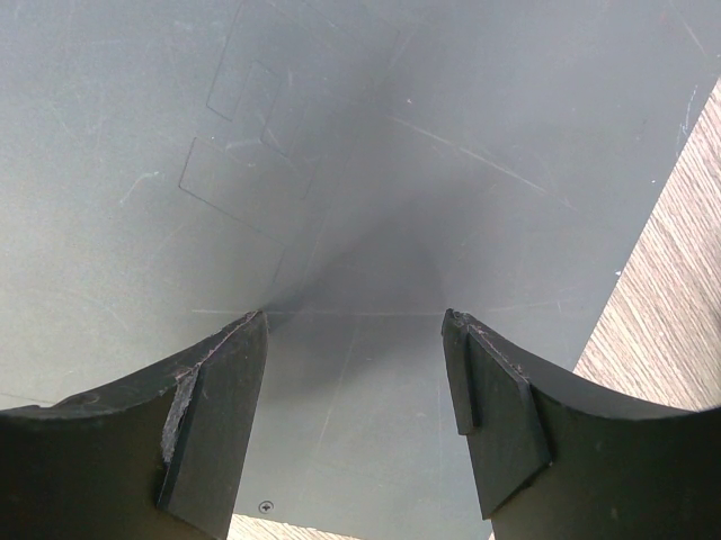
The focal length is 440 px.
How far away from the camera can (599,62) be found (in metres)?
0.154

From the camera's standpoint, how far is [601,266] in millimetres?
172

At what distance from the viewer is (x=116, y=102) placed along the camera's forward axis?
12.9 cm

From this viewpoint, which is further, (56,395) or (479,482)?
(56,395)

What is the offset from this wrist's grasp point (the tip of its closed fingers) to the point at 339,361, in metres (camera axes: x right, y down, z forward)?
(-0.005, 0.016, 0.013)

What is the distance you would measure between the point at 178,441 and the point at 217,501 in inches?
1.23

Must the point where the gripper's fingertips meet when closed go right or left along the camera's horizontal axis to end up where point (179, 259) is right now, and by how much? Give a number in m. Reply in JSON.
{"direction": "left", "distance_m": 0.057}

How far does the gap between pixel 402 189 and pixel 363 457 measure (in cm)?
10.5

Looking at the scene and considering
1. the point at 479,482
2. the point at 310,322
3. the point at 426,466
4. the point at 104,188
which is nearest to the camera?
the point at 479,482

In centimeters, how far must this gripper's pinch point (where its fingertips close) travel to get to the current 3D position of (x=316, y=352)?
2.1

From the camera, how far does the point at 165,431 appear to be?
0.250 ft

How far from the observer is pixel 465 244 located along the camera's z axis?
160mm

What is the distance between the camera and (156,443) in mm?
73

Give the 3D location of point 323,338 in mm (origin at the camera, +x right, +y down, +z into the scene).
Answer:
(-14, 25, 159)

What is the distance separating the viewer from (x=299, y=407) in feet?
0.537

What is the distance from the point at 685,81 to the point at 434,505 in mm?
193

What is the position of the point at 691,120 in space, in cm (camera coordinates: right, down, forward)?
(12.4, -5.6, 16.5)

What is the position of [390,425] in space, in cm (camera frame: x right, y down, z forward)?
(1.1, 6.1, 17.3)

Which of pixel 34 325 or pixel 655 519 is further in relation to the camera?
pixel 34 325

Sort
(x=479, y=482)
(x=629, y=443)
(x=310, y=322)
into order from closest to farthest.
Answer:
1. (x=629, y=443)
2. (x=479, y=482)
3. (x=310, y=322)

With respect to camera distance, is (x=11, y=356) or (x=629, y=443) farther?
(x=11, y=356)

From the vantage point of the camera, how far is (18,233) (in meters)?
0.133

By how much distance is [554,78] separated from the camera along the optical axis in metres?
0.152

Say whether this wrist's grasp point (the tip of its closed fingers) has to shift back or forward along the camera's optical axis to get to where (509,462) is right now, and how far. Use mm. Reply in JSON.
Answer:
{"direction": "back", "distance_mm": 59}

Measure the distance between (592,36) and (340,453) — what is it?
0.582 ft

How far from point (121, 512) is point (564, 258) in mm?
159
